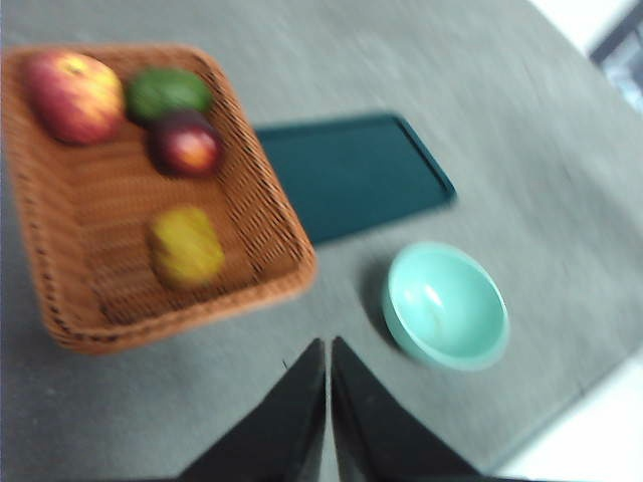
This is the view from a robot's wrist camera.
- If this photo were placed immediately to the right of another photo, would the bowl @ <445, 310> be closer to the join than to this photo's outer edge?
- No.
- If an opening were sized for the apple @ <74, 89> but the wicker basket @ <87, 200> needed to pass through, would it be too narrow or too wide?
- Too narrow.
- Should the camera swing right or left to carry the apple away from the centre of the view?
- Right.
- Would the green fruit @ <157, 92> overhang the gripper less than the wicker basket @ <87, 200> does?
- Yes.
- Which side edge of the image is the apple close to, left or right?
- Left.
